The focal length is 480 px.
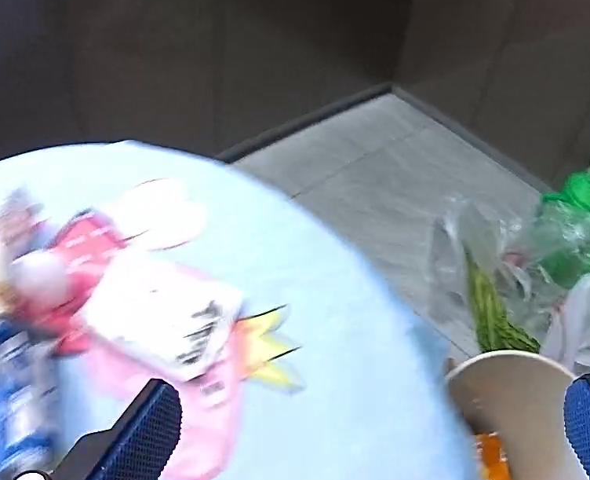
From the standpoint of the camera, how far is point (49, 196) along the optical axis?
389 mm

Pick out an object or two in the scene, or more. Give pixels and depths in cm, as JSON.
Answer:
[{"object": "pale blue cloth", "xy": [309, 470], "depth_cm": 25.8}]

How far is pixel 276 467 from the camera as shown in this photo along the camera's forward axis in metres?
0.26

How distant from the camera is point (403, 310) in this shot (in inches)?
13.57

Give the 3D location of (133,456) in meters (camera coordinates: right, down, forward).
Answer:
(-0.035, 0.044, 0.089)

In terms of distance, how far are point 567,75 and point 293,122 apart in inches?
30.11

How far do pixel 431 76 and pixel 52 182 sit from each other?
1.28 meters

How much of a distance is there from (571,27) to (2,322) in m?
1.27

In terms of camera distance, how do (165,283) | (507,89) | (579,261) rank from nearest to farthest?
1. (165,283)
2. (579,261)
3. (507,89)

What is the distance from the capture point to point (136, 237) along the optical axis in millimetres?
365

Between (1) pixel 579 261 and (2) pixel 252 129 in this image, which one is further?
(2) pixel 252 129

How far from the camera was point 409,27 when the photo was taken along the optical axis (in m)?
1.38

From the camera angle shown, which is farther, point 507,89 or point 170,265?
point 507,89

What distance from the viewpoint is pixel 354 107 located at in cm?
149.8

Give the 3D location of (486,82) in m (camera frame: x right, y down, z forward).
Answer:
(0.541, -0.464, 1.270)

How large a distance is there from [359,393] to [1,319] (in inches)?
9.22

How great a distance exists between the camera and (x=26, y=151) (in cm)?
81.1

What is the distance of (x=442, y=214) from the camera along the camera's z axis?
1.20 m
